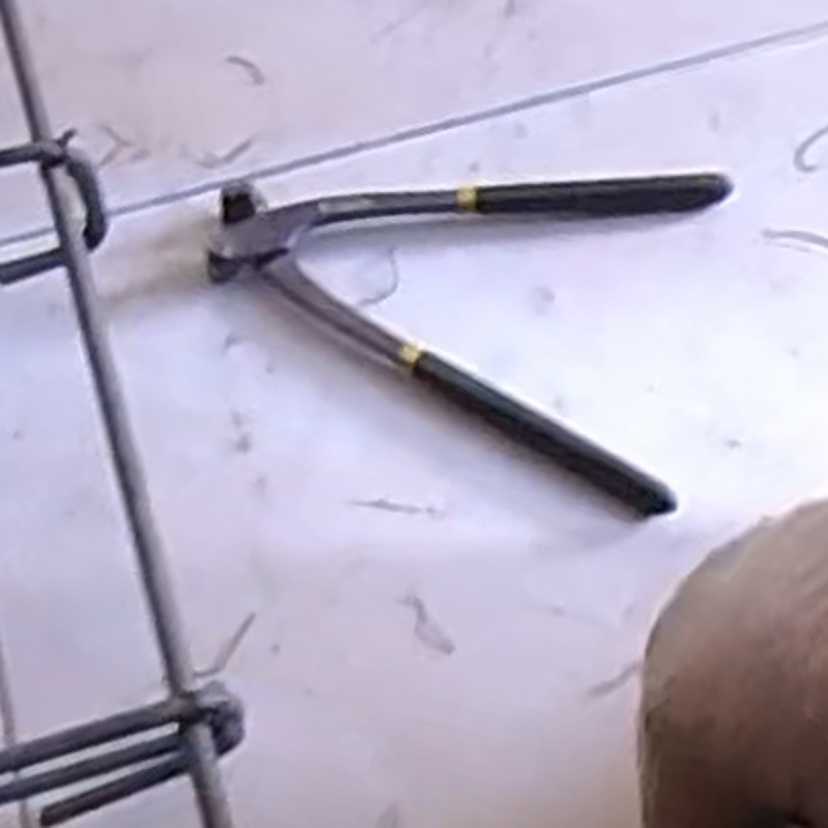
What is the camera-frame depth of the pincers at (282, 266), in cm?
58.9
